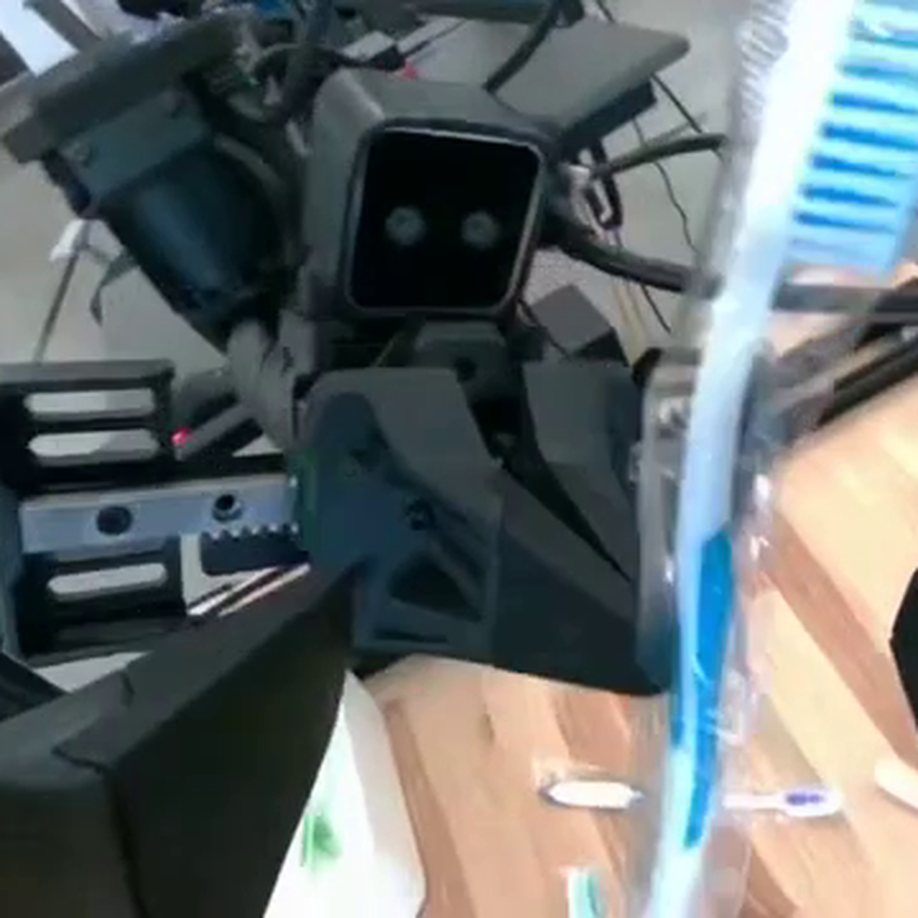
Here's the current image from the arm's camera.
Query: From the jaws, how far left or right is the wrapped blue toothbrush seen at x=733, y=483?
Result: For the wrapped blue toothbrush seen at x=733, y=483: 1.0 centimetres right.
